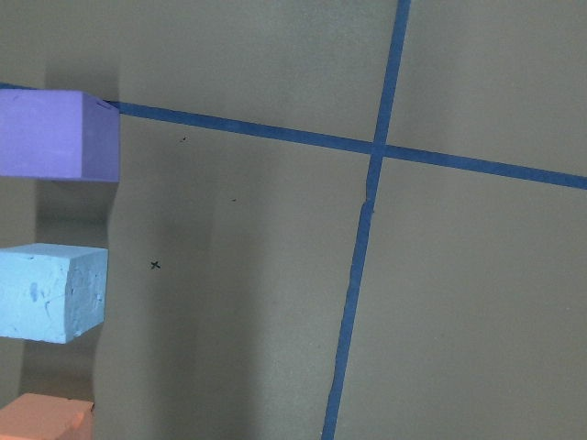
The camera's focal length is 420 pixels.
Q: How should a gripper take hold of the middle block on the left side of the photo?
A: Gently, by two opposite sides.
Q: Determine whether the surface at (x=562, y=228) is positioned at a distance of less than 600 millimetres from the camera. Yes or no?
A: Yes.
Q: Need depth of the purple block at (x=54, y=135) from the camera.
A: Close to 290 millimetres.
Q: The orange block at (x=45, y=416): less than 190 millimetres from camera? Yes or no?
A: No.
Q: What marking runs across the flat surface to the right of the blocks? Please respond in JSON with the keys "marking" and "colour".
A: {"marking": "crossing lines", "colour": "blue"}
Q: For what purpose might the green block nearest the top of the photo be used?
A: That block is purple, not green.
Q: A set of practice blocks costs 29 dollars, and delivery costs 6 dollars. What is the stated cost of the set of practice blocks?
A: 29 dollars.
Q: how about the blue block at (x=50, y=291), is it farther than 700 millimetres from the camera
Yes or no?
A: No.
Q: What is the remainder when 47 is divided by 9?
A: Two.
